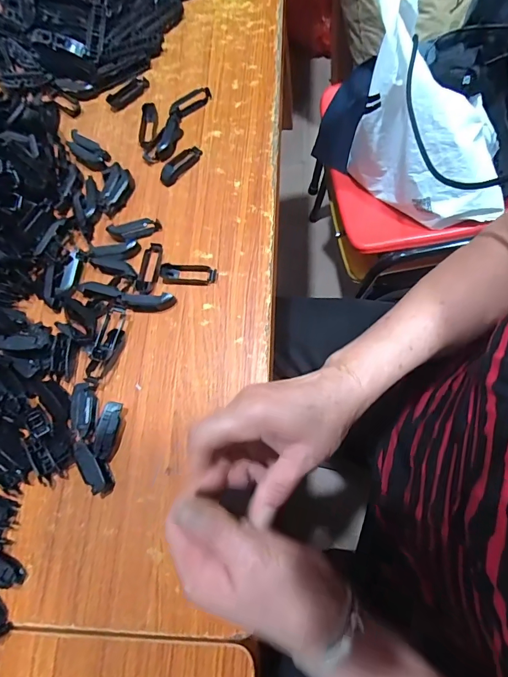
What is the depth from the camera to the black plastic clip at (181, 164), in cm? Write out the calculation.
Edges: (161, 182), (199, 148)
Physical span across the line of sight: about 5.7 cm
Apparent span = sqrt((199 - 161)^2 + (182 - 148)^2) = 51 px
Focal length: about 390 px
Depth = focal length * physical span / apparent span = 390 * 5.7 / 51 = 43.6 cm
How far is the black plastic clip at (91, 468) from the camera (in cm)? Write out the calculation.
Edges: (73, 443), (110, 492)
Physical span across the line of sight: about 5.4 cm
Apparent span = sqrt((110 - 73)^2 + (492 - 443)^2) = 61 px
Depth = focal length * physical span / apparent span = 390 * 5.4 / 61 = 34.5 cm
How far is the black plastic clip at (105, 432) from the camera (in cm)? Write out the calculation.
Edges: (115, 402), (101, 461)
Physical span across the line of sight: about 5.5 cm
Apparent span = sqrt((115 - 101)^2 + (461 - 402)^2) = 61 px
Depth = focal length * physical span / apparent span = 390 * 5.5 / 61 = 35.2 cm
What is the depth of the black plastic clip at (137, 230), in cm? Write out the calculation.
Edges: (109, 235), (161, 224)
Physical span across the line of sight: about 5.6 cm
Apparent span = sqrt((161 - 109)^2 + (235 - 224)^2) = 53 px
Depth = focal length * physical span / apparent span = 390 * 5.6 / 53 = 41.2 cm
